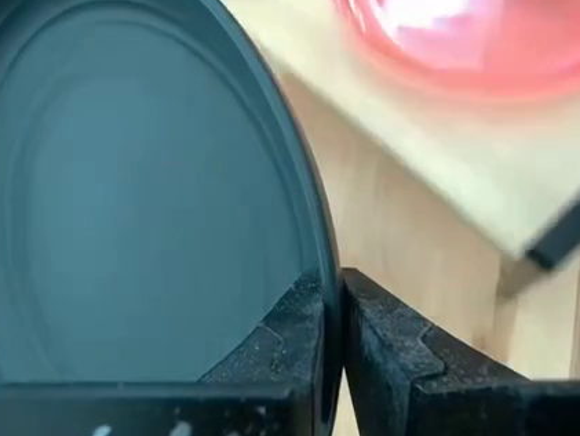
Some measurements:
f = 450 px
Q1. How far away from the viewer does pixel 427,243 sit?
[A] 21 cm
[B] 50 cm
[C] 14 cm
[D] 32 cm
A1. D

Q2. What's the depth of the plate at 116,197 in this frame?
[A] 33 cm
[B] 10 cm
[C] 22 cm
[D] 15 cm
A2. D

Q3. Estimate the true distance between pixel 87,71 and pixel 427,243.
[A] 53 cm
[B] 112 cm
[C] 25 cm
A3. C

Q4. Pixel 47,358 — depth?
[A] 11 cm
[B] 16 cm
[C] 7 cm
A4. B

Q5. Where along the depth axis is pixel 119,371, counting from the camera?
[A] 8 cm
[B] 15 cm
[C] 30 cm
A5. B

Q6. Quick one: pixel 222,46 nearer the lens than pixel 469,26?
[A] Yes
[B] No
A6. A

Q7. Is pixel 551,163 or is pixel 87,71 the farther one from the camera?
[A] pixel 551,163
[B] pixel 87,71
A7. A

Q8. Compute the norm of the vector from the plate at 116,197 to pixel 222,46.
[A] 18 cm
[B] 11 cm
[C] 6 cm
[D] 29 cm
A8. C

